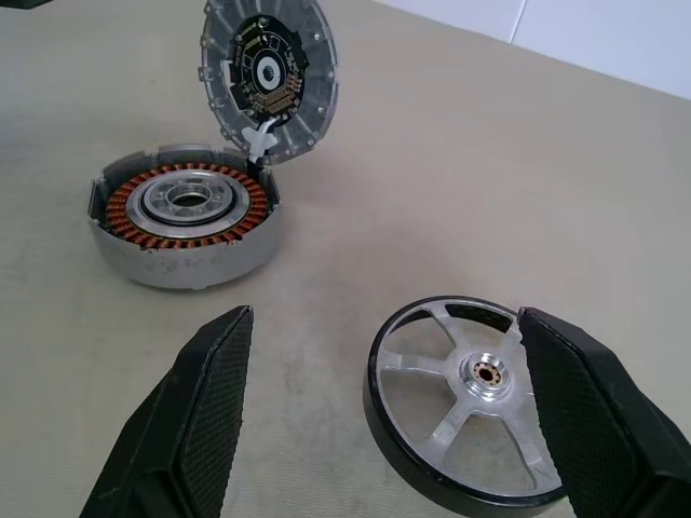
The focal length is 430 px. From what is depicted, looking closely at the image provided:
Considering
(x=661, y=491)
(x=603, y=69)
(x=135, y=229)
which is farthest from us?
(x=603, y=69)

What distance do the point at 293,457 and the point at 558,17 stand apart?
657 mm

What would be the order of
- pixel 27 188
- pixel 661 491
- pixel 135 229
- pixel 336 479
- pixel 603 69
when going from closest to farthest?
pixel 661 491
pixel 336 479
pixel 135 229
pixel 27 188
pixel 603 69

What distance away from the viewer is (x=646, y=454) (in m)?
0.062

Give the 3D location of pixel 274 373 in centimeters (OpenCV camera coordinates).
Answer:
(-2.7, 4.9, 18.0)

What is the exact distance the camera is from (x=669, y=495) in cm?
6.1

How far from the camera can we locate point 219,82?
238mm

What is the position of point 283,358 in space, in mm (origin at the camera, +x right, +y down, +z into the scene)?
(-24, 44, 185)

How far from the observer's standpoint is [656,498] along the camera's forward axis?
0.061 meters

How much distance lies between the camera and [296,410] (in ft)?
0.554

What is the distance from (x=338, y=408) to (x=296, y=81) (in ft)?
0.521

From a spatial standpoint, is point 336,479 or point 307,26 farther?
point 307,26

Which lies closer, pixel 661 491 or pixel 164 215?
pixel 661 491

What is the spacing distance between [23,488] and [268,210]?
0.492 feet

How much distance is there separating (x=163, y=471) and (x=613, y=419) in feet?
0.230

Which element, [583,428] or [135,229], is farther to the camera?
[135,229]

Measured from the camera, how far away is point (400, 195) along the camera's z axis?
278mm

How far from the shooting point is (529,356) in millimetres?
97

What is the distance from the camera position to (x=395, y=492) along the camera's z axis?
0.496 ft

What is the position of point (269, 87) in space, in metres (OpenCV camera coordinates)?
(-0.038, -0.090, 0.227)

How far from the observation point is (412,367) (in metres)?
0.160

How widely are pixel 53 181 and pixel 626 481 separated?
28.9 centimetres

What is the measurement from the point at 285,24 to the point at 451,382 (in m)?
0.180
